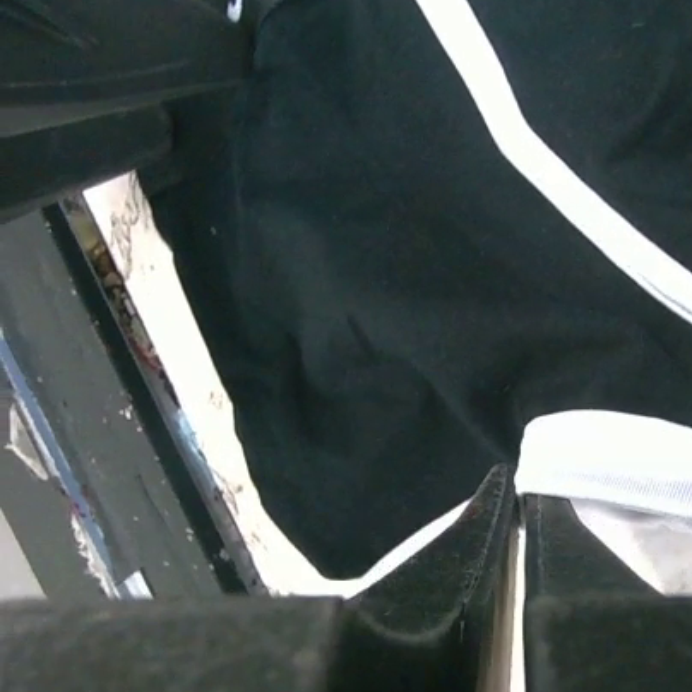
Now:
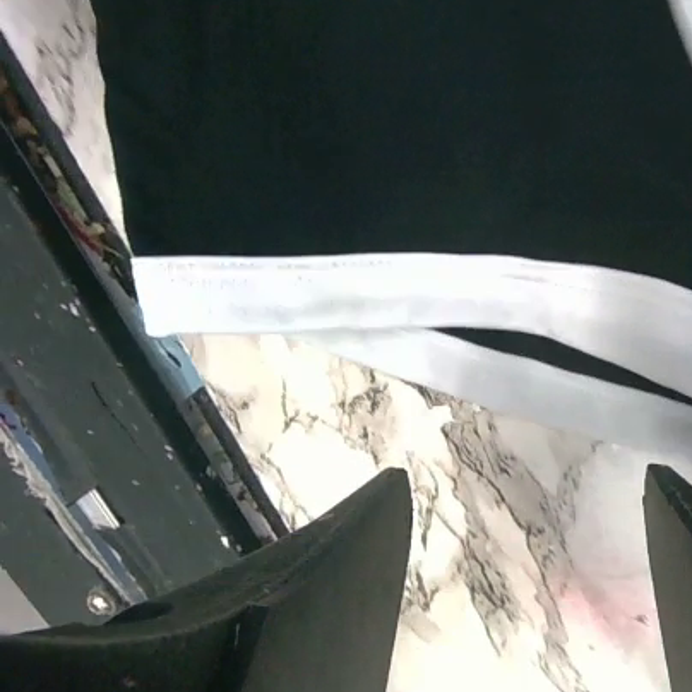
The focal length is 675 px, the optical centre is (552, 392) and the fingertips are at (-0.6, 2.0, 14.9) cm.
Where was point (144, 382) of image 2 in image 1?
[176, 475]
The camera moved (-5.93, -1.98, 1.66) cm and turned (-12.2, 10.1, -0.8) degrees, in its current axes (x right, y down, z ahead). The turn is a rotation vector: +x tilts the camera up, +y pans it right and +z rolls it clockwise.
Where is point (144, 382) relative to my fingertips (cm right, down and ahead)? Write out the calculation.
Match in image 1: (176, 475)
Lens distortion: small
Without the rotation = (176, 475) rotated by (12.2, -10.1, 0.8) degrees = (2, 325)
Disparity in x = 2 - 144 = -142 px
Pixels from centre = 2 - 552 = -550 px
Depth = (focal length * move right - pixels from centre * move ahead) / disparity = (675 * (-5.93) - (-550) * 1.66) / (-142) = (-4002.75 - (-913)) / (-142) = -3089.75 / (-142) = 21.8 cm
Right of the camera = (x - centre x) * depth / focal length = (144 - 552) * 21.8 / 675 = -13.2 cm
Down from the camera = (y - centre y) * depth / focal length = (382 - 392) * 21.8 / 675 = -0.3 cm
Offset = (right, down, depth) - fingertips = (-13.2, -0.3, 21.8) - (-0.6, 2.0, 14.9) = (-12.6, -2.3, 6.9) cm
Would the fingertips close on that exact spot? no
